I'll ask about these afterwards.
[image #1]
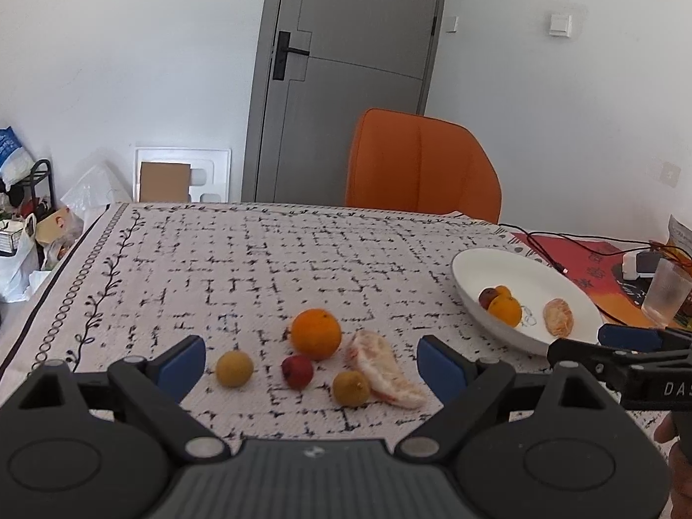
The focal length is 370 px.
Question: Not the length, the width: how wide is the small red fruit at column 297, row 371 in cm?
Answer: 2.4 cm

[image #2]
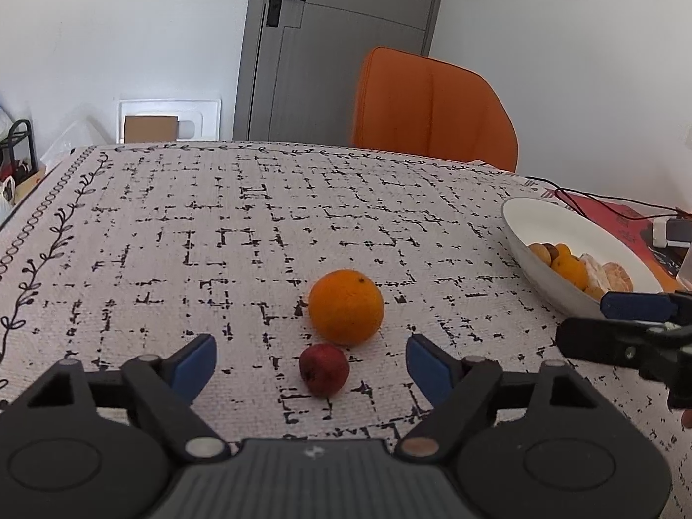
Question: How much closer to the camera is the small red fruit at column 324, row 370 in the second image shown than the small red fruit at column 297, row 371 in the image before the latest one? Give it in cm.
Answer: 9.3 cm

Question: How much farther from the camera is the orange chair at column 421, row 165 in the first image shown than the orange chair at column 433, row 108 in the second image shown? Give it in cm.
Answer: 12.7 cm

